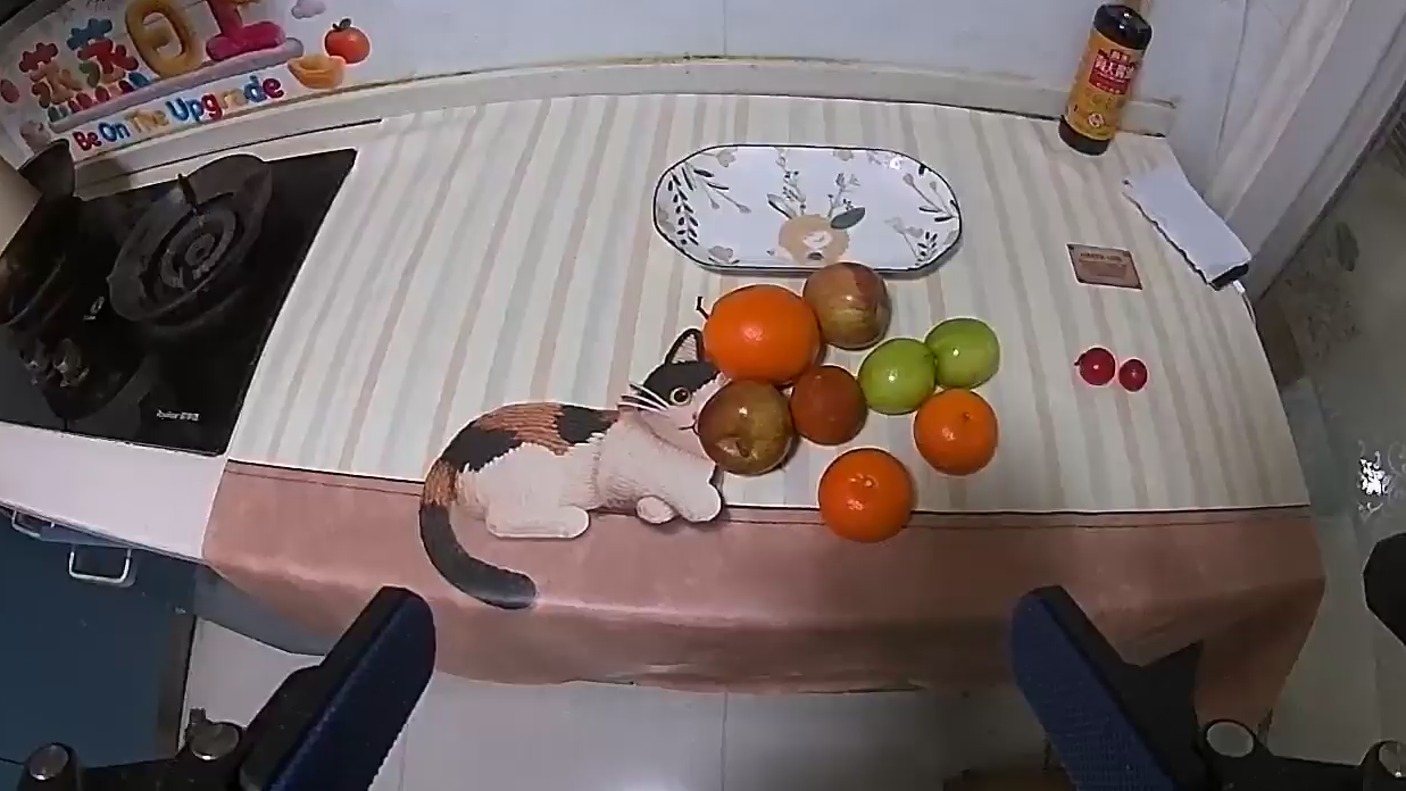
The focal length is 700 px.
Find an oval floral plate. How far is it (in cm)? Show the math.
Pixel: (743, 207)
Endpoints: (653, 205), (959, 213)
Apparent size = √((959 - 653)² + (213 - 205)²) = 306 px
Real size ≈ 27.8 cm
Depth = focal length × real size / apparent size = 700 × 27.8 / 306 = 63.6 cm
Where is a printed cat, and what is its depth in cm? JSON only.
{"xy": [529, 468], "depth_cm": 50.9}
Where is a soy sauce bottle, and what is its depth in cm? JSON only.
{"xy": [1122, 32], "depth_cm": 54.3}
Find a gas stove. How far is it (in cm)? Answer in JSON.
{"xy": [143, 346], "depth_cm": 58.3}
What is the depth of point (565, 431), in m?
0.524
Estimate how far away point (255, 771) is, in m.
0.063
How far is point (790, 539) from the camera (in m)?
0.475
